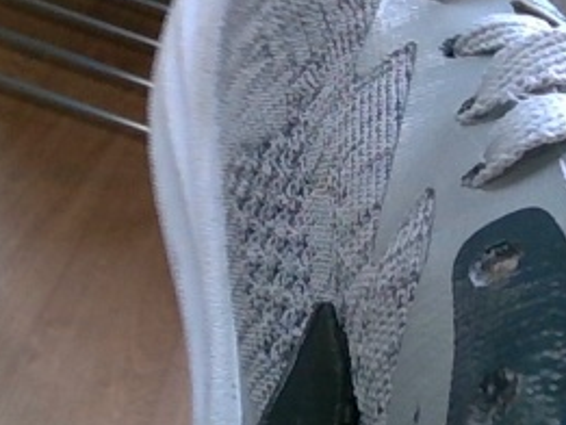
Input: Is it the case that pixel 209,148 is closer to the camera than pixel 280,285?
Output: nope
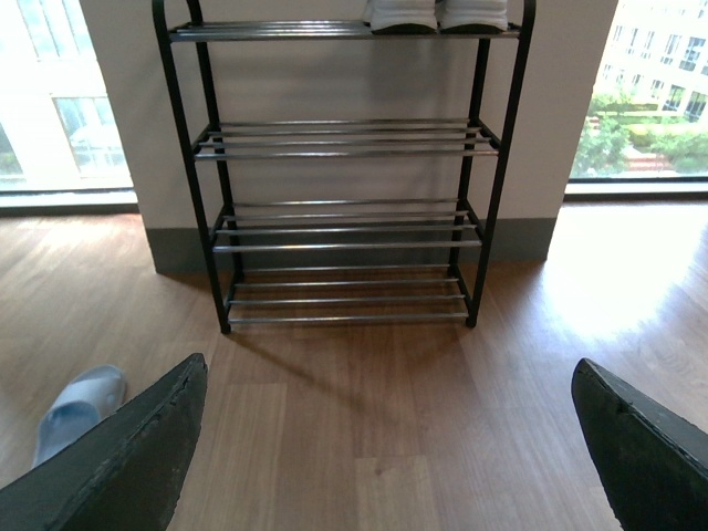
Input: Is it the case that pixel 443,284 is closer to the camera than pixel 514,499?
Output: nope
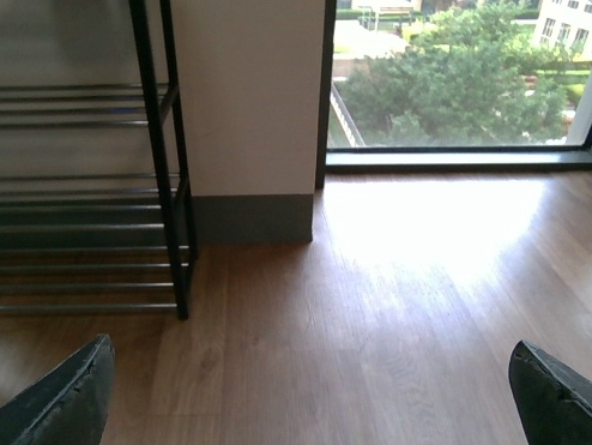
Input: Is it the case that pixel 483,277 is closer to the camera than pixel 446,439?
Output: nope
